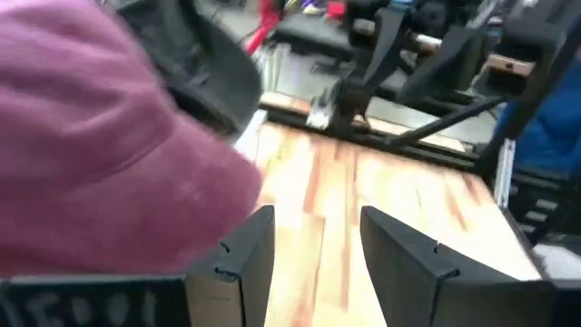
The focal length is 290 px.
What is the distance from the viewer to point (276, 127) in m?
0.73

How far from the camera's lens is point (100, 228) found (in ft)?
0.49

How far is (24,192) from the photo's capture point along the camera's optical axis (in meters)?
0.13

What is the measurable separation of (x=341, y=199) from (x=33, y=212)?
465 millimetres

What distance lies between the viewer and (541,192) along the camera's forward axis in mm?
701

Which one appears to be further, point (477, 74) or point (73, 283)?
point (477, 74)

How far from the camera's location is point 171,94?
29.2 cm

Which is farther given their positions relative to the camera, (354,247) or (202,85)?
(354,247)

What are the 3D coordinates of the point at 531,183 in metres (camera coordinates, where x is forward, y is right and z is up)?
(0.695, 0.570, -0.042)

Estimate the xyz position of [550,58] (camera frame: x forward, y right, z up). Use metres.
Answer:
(0.212, 0.187, 0.078)

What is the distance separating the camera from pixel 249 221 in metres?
0.09

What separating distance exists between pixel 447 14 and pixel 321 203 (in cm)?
34.9

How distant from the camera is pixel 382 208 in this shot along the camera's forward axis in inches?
21.59

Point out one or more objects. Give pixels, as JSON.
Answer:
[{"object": "maroon hat", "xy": [91, 136]}]

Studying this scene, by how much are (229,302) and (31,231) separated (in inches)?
5.54

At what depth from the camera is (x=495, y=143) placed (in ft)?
2.14

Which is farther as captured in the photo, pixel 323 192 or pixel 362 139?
pixel 362 139

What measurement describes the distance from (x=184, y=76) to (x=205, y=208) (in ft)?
0.82
